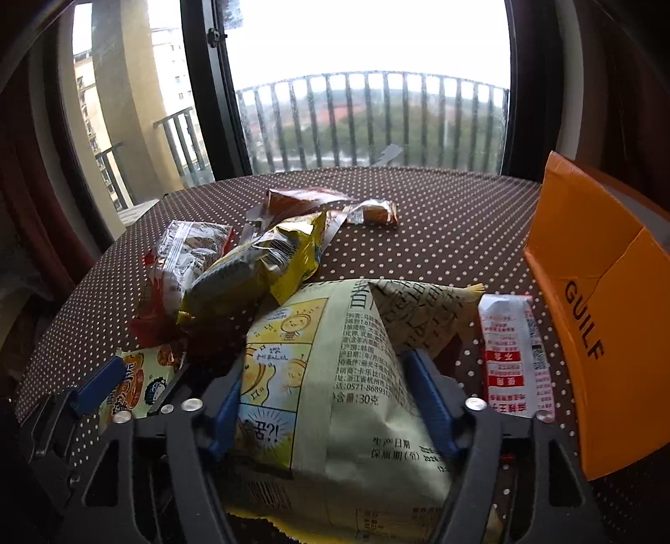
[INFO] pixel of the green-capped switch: Not found
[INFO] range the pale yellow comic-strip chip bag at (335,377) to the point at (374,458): 27mm
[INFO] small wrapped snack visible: True
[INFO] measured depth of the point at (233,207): 372mm
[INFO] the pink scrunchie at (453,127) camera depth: Not in this picture
